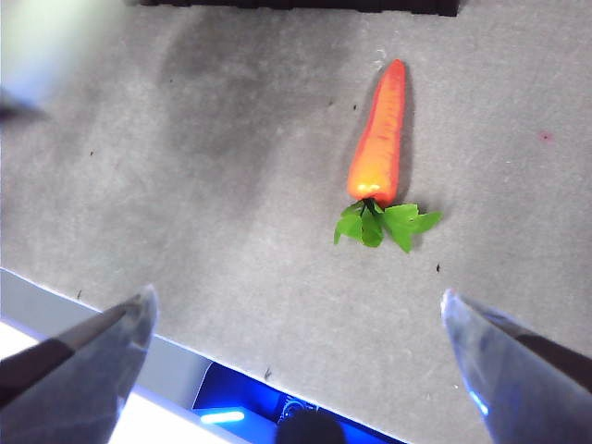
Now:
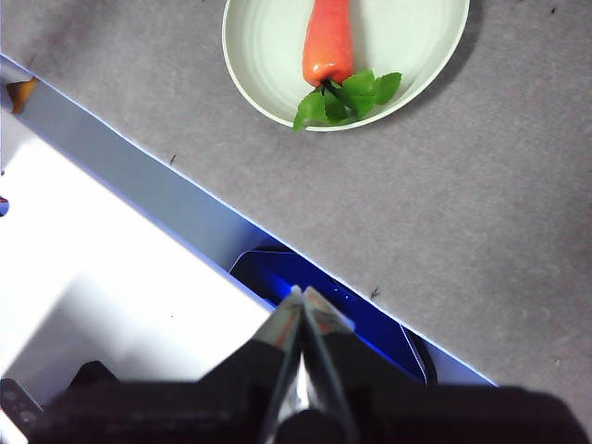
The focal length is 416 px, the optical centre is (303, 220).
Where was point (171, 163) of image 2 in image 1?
[78, 298]
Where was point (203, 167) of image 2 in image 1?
[107, 295]
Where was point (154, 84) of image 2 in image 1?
[57, 232]
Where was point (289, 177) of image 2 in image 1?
[180, 285]
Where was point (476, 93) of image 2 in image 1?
[313, 182]
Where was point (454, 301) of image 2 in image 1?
[333, 362]
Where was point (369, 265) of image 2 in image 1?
[259, 348]
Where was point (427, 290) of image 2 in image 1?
[310, 358]
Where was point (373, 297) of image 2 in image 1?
[266, 377]
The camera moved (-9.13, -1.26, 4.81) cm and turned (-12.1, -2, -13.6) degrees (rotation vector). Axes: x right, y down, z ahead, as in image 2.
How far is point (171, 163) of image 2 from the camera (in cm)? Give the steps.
Same point in image 1: (78, 298)
Lens distortion: small
Corrected for the turn = (78, 298) rotated by (12.1, 2, 13.6) degrees = (96, 157)
Parallax in x = 96 - 171 = -75 px
Pixels from centre = 96 - 303 = -207 px
Depth = (focal length × move right - pixels from centre × move ahead) / parallax = (416 × (-9.13) - (-207) × 4.81) / (-75) = (-3798.08 - (-995.67)) / (-75) = -2802.41 / (-75) = 37.4 cm
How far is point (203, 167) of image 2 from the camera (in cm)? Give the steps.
Same point in image 1: (107, 295)
Lens distortion: small
Corrected for the turn = (107, 295) rotated by (12.1, 2, 13.6) degrees = (124, 161)
Parallax in x = 124 - 203 = -79 px
Pixels from centre = 124 - 303 = -179 px
Depth = (focal length × move right - pixels from centre × move ahead) / parallax = (416 × (-9.13) - (-179) × 4.81) / (-79) = (-3798.08 - (-860.99)) / (-79) = -2937.09 / (-79) = 37.2 cm
